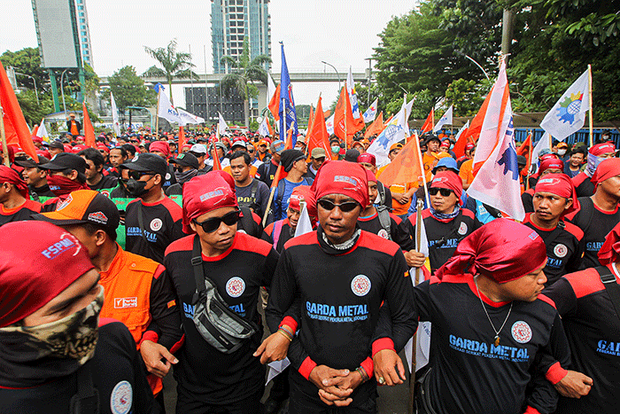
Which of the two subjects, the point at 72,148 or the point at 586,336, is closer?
the point at 586,336

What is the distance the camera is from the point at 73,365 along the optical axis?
1.17m

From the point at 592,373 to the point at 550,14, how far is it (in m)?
13.9

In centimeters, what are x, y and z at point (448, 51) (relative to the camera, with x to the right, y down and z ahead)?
(1164, -1302, 2955)

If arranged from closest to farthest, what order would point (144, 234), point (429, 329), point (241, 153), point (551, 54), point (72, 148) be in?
point (429, 329), point (144, 234), point (241, 153), point (72, 148), point (551, 54)

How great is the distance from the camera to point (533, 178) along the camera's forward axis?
6805mm

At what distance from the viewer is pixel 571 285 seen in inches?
87.0

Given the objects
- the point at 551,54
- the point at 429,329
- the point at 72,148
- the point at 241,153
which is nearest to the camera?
the point at 429,329

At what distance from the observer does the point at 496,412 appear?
2.00 meters

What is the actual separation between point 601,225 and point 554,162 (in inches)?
99.2

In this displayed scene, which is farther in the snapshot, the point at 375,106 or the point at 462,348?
the point at 375,106

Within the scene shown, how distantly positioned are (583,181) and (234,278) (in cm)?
551

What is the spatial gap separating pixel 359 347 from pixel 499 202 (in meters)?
1.80

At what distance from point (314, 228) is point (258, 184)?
74.4 inches

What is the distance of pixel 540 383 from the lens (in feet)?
6.82

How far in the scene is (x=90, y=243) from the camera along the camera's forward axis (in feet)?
7.22

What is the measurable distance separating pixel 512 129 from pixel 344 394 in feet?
8.62

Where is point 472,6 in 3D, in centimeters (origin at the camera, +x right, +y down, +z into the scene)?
(1057, -1302, 2289)

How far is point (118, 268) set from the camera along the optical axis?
7.65 feet

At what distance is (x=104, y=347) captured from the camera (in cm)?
138

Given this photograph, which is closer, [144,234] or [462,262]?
[462,262]

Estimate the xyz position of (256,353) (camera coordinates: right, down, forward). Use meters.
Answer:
(-0.31, 0.83, 2.00)

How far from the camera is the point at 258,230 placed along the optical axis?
12.9 ft
